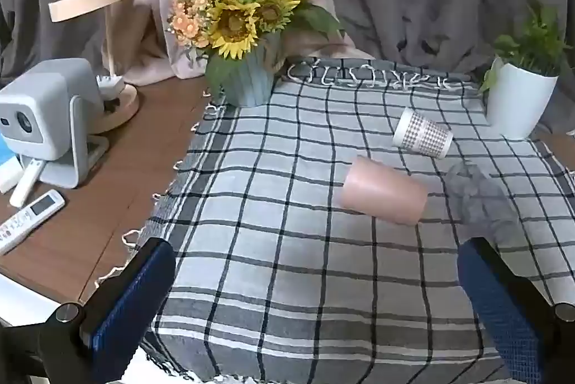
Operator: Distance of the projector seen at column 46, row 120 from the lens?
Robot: 389 millimetres
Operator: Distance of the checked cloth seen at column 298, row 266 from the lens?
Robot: 392 millimetres
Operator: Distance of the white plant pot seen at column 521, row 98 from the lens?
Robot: 568 millimetres
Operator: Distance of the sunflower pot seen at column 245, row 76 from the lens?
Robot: 641 millimetres
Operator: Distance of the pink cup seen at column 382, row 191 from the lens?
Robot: 426 millimetres
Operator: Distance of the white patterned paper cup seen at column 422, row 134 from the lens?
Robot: 543 millimetres
